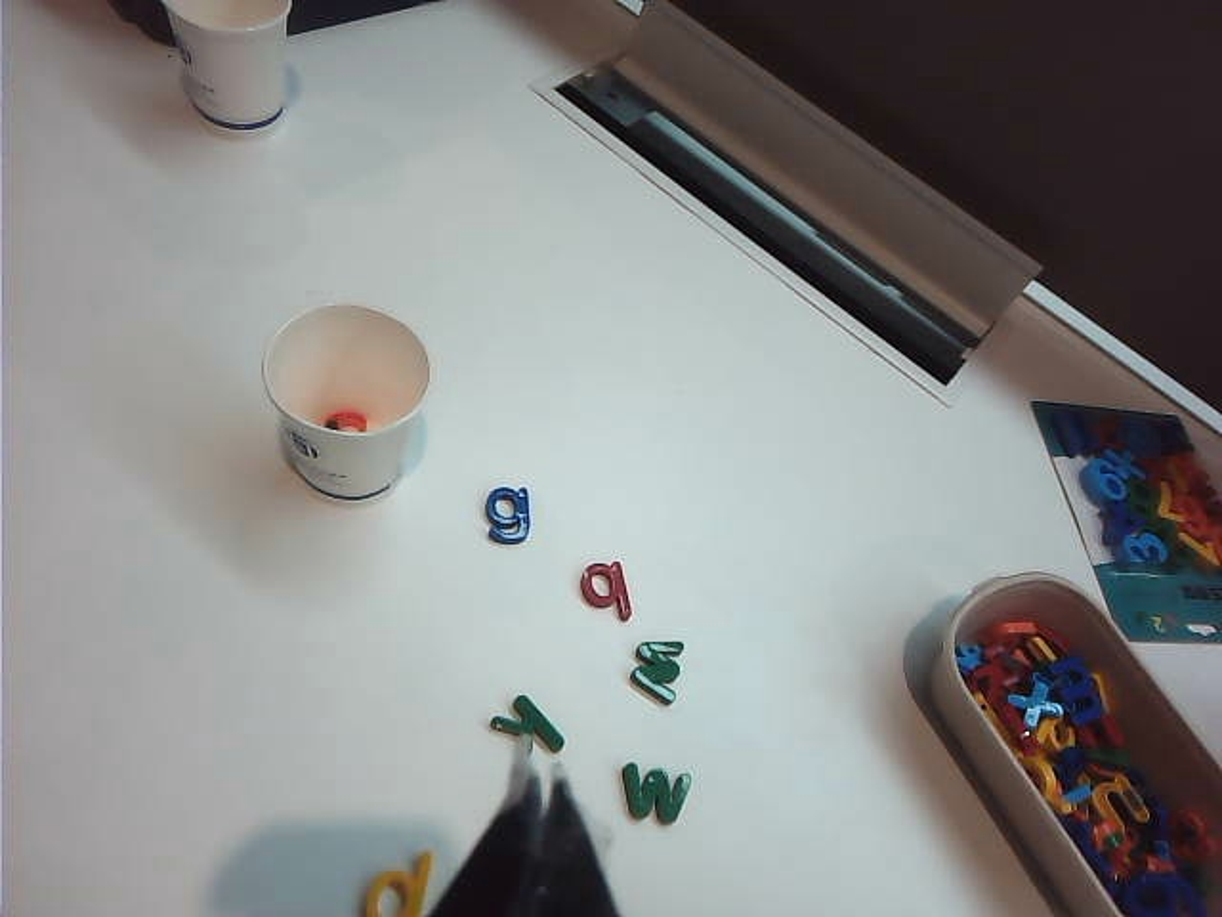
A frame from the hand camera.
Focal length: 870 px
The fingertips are thirty-one centimetres off the work surface.
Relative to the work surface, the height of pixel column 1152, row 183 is thirteen centimetres.
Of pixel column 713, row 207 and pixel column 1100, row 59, pixel column 1100, row 59 is higher.
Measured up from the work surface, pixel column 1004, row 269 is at four centimetres.
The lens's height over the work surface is forty-one centimetres.
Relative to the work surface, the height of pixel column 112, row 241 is zero centimetres.
